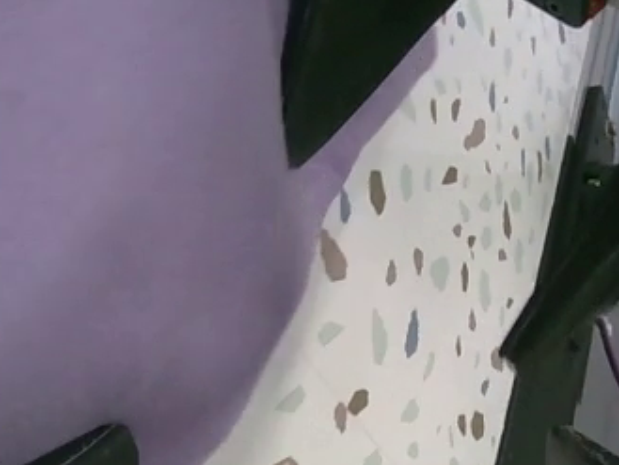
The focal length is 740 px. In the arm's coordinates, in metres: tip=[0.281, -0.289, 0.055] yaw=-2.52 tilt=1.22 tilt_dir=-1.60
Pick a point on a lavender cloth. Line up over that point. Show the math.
Lavender cloth: pixel (38, 223)
Where the gripper would land: (177, 422)
Error right in the picture ≈ -0.042 m
Error up in the picture ≈ 0.041 m
Picture right, in the arm's axes = (cos(yaw), sin(yaw)) = (cos(-2.52), sin(-2.52)) = (-0.813, -0.582)
Picture up, in the arm's axes = (-sin(yaw), cos(yaw)) = (0.582, -0.813)
Move = error right * picture right + error up * picture up = -0.042 * (-0.813, -0.582) + 0.041 * (0.582, -0.813) = (0.058, -0.009) m
Target = tip + move = (0.281, -0.289) + (0.058, -0.009) = (0.339, -0.298) m
Distance to move = sqrt(0.058^2 + (-0.009)^2) = 0.059 m
Lined up before moving (within 0.02 m)? 0.059 >= 0.02, so no
